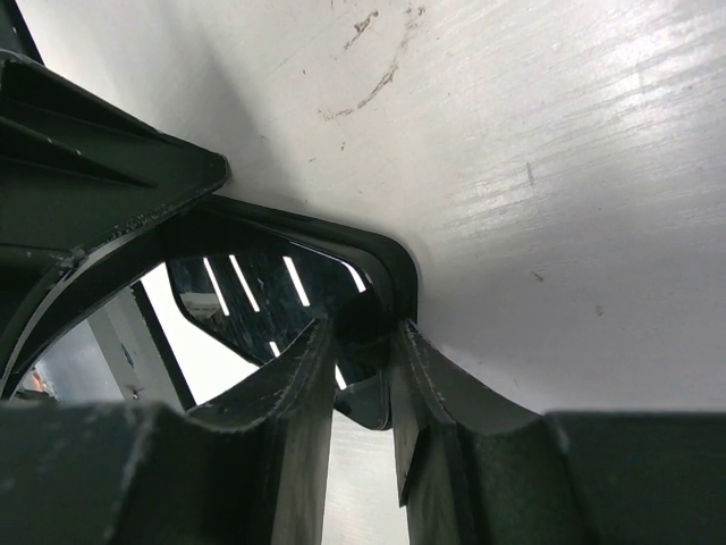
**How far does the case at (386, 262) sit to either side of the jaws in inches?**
Right by 0.3 inches

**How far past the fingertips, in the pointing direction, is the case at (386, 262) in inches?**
0.2 inches

